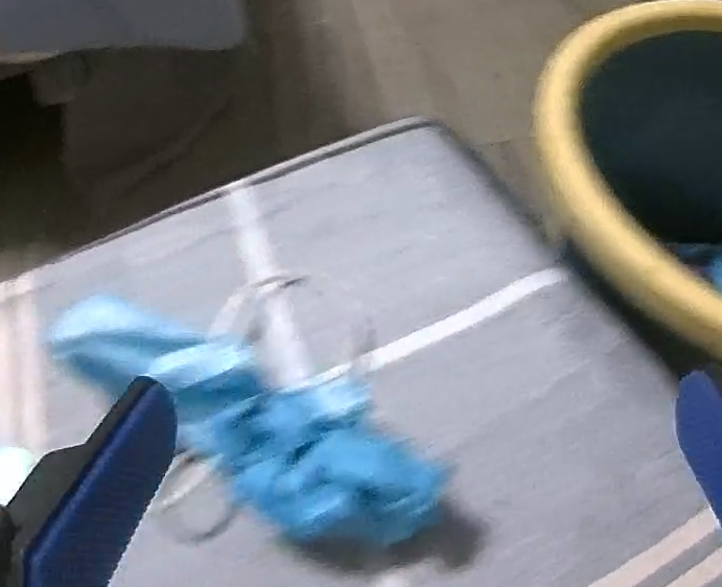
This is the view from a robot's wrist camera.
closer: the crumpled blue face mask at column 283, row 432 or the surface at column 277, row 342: the crumpled blue face mask at column 283, row 432
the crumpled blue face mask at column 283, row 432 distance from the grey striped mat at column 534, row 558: 92 millimeters
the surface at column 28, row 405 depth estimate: 251 millimeters
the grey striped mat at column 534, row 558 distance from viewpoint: 197 millimeters
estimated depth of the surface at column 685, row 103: 359 millimeters
